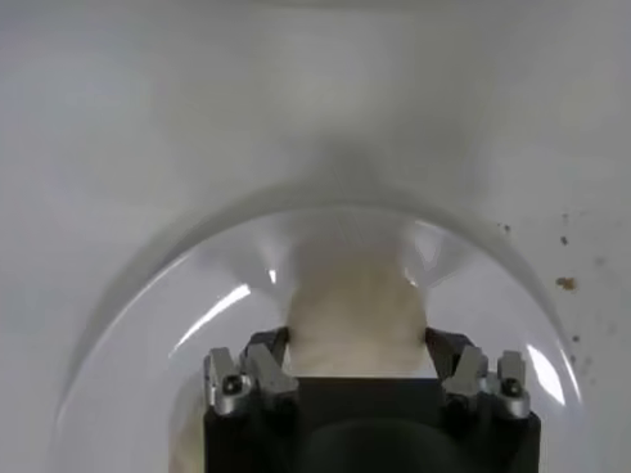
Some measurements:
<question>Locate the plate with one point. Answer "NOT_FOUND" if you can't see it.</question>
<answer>(154,334)</answer>
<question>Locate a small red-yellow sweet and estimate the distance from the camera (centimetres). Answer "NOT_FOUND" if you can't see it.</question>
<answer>NOT_FOUND</answer>
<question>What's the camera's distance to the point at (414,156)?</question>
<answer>about 27.8 centimetres</answer>
